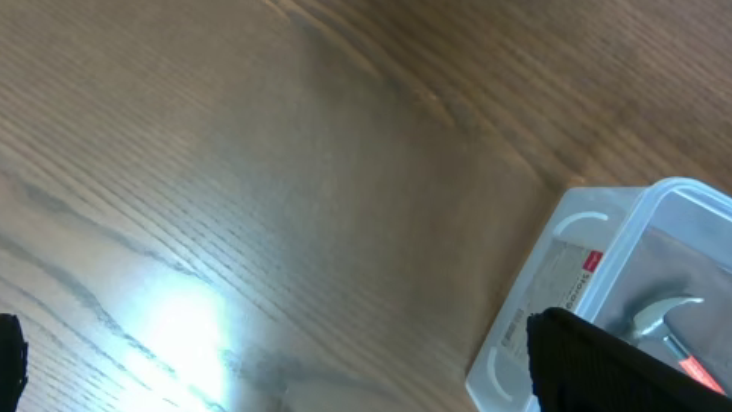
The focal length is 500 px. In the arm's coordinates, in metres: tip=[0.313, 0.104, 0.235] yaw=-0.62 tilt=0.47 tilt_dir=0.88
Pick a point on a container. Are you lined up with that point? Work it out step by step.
Container: pixel (682, 228)
Where the gripper would land: (279, 214)
Error right in the picture ≈ 0.276 m
Error up in the picture ≈ -0.007 m
Picture right, in the arm's axes = (cos(yaw), sin(yaw)) = (cos(-0.62), sin(-0.62)) = (0.814, -0.581)
Picture up, in the arm's axes = (-sin(yaw), cos(yaw)) = (0.581, 0.814)
Move = error right × picture right + error up × picture up = 0.276 × (0.814, -0.581) + (-0.007) × (0.581, 0.814) = (0.221, -0.166) m
Goal = tip + move = (0.313, 0.104) + (0.221, -0.166) = (0.534, -0.062) m
Length of the move = √(0.221² + (-0.166)²) = 0.276 m
Lined up (within 0.02 m)? 0.276 ≥ 0.02, so no
